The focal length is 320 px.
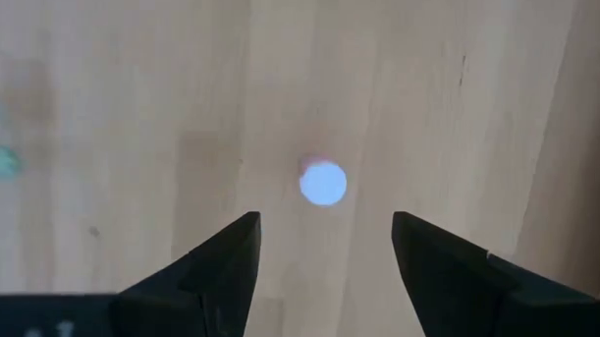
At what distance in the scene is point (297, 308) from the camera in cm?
27.1

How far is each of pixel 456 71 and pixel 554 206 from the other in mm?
140

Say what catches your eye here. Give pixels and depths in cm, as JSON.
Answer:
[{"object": "bottle", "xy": [323, 183], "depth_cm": 18.8}]

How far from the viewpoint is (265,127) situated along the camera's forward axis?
9.58 inches

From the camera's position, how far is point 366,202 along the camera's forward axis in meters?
0.256

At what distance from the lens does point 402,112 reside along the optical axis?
24.4 cm

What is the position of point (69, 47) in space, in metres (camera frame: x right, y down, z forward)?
(-0.169, -0.089, 0.230)

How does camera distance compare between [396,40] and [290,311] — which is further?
[290,311]

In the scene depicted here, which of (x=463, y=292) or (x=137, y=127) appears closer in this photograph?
(x=463, y=292)

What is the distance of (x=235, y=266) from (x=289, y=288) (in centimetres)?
20.9

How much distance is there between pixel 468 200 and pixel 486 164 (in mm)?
32

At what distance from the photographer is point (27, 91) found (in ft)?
0.769

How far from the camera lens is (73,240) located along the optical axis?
256mm

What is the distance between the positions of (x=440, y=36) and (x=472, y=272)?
219mm

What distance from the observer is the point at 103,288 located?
264mm

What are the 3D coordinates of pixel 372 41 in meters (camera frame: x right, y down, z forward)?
(0.053, -0.093, 0.235)

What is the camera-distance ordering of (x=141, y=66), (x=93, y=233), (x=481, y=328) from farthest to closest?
1. (x=93, y=233)
2. (x=141, y=66)
3. (x=481, y=328)

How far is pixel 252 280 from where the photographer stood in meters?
0.092
